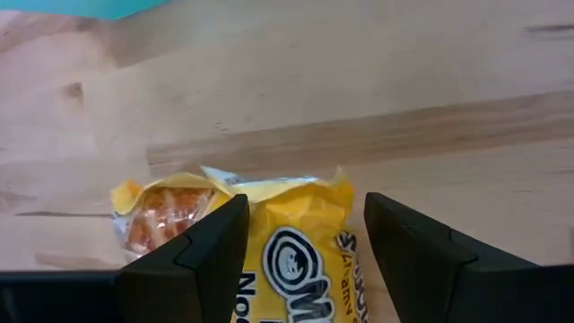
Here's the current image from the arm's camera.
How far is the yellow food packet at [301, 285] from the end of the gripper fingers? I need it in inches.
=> The yellow food packet at [301, 285] is 1.1in away.
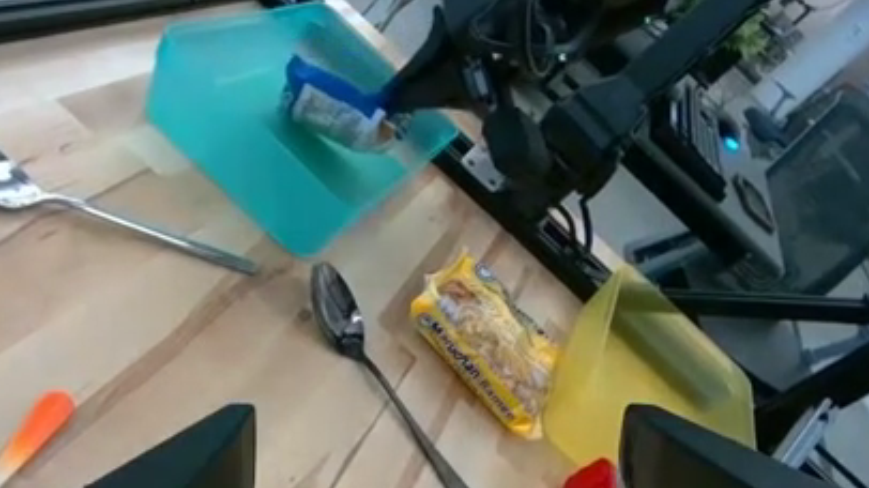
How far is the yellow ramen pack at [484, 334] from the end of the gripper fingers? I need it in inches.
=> The yellow ramen pack at [484, 334] is 16.7in away.
